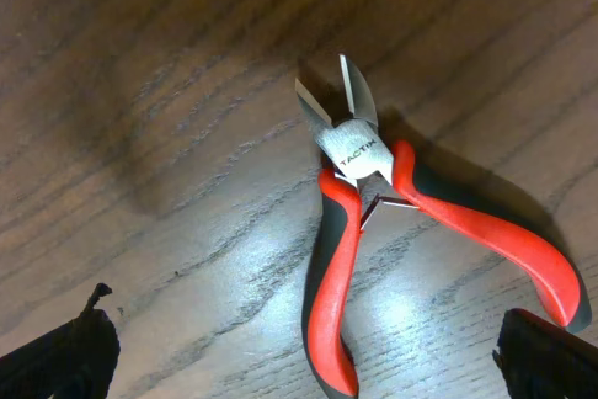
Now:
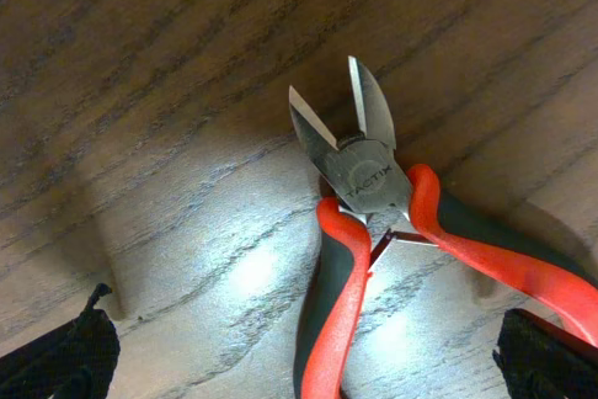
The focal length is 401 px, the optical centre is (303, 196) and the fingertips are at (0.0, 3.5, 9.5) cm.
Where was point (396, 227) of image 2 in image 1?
[384, 194]
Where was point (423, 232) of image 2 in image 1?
[403, 193]
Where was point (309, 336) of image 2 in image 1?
[313, 287]
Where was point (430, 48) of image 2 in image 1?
[405, 48]
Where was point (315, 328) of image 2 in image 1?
[317, 282]
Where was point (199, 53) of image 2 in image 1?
[226, 56]
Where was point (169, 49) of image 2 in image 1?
[204, 53]
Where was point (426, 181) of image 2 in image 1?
[404, 152]
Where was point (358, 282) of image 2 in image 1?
[352, 237]
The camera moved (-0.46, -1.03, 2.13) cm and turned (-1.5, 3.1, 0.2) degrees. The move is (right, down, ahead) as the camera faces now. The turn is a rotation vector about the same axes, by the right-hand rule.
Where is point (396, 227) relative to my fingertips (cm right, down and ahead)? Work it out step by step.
Same point in image 1: (384, 194)
Lens distortion: small
Without the rotation = (384, 194) rotated by (1.5, -3.1, -0.2) degrees = (362, 183)
Shift in y = 183 − 227 = -44 px
Pixels from centre = 183 − 196 = -13 px
Depth = (focal length × move down − pixels from centre × move ahead) ÷ shift = (401 × (-1.03) − (-13) × 2.13) ÷ (-44) = (-413.03 − (-27.69)) ÷ (-44) = -385.34 ÷ (-44) = 8.8 cm
Right of the camera = (x − centre x) × depth ÷ focal length = (396 − 303) × 8.8 ÷ 401 = 2.0 cm
Down from the camera = (y − centre y) × depth ÷ focal length = (227 − 196) × 8.8 ÷ 401 = 0.7 cm
Offset = (right, down, depth) − fingertips = (2.0, 0.7, 8.8) − (0.0, 3.5, 9.5) = (2.0, -2.8, -0.7) cm
Between the fingers? no
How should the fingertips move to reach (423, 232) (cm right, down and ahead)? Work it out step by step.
Same point in image 1: (403, 193)
Lens distortion: small
Without the rotation = (403, 193) rotated by (1.5, -3.1, -0.2) degrees = (380, 182)
Shift in y = 182 − 232 = -50 px
Pixels from centre = 182 − 196 = -14 px
Depth = (focal length × move down − pixels from centre × move ahead) ÷ shift = (401 × (-1.03) − (-14) × 2.13) ÷ (-50) = (-413.03 − (-29.82)) ÷ (-50) = -383.21 ÷ (-50) = 7.7 cm
Right of the camera = (x − centre x) × depth ÷ focal length = (423 − 303) × 7.7 ÷ 401 = 2.3 cm
Down from the camera = (y − centre y) × depth ÷ focal length = (232 − 196) × 7.7 ÷ 401 = 0.7 cm
Offset = (right, down, depth) − fingertips = (2.3, 0.7, 7.7) − (0.0, 3.5, 9.5) = (2.3, -2.8, -1.8) cm
Between the fingers? no
